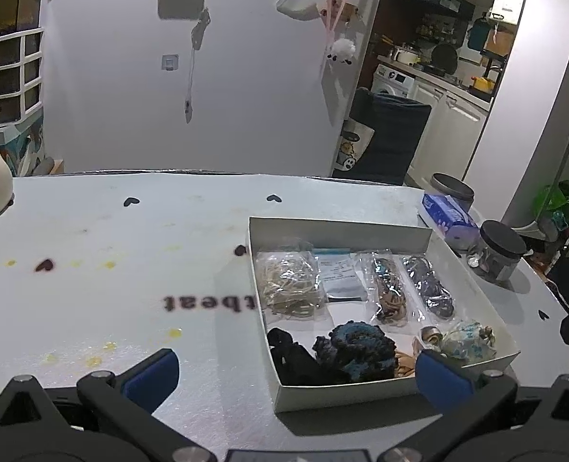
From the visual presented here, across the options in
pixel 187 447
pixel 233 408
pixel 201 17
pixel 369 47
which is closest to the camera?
pixel 187 447

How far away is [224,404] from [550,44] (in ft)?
6.95

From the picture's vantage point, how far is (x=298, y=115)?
4.291 feet

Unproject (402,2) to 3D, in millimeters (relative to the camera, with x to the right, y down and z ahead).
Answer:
(1106, -2274, 2850)

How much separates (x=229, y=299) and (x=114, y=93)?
102.7cm

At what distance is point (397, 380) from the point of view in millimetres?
313

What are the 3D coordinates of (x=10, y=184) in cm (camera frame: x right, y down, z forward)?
(-50.5, -10.2, 51.7)

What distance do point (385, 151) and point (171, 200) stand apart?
3.805 ft

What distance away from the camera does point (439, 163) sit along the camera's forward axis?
2.34 meters

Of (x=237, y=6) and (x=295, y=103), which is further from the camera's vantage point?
(x=295, y=103)

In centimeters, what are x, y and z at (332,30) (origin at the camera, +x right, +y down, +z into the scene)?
(16.2, -71.1, 111.5)

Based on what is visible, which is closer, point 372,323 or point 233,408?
point 233,408

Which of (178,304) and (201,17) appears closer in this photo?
(178,304)

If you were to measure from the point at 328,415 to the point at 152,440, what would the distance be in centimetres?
30.8

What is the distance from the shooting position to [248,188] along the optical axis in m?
0.68

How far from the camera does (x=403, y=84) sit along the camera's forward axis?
2.68 m

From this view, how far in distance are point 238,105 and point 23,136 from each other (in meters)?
0.76

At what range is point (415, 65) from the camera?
8.682 feet

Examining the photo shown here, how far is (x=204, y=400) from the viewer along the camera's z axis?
1.036 ft

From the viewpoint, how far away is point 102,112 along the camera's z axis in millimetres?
1122

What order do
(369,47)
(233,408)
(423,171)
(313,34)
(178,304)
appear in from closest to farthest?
(233,408) < (178,304) < (313,34) < (423,171) < (369,47)

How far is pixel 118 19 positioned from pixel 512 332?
1.35 metres

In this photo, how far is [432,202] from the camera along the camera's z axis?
67.6 cm
